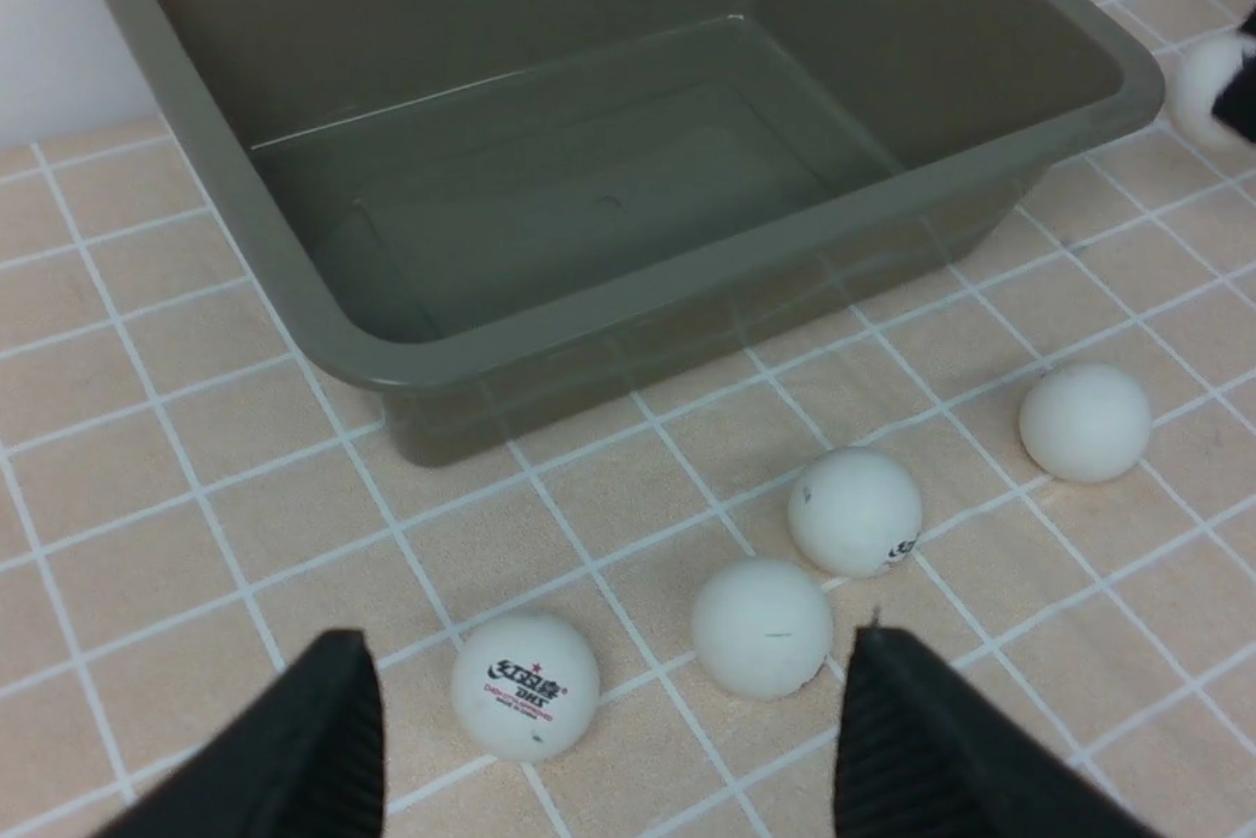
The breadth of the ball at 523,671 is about 4 centimetres.
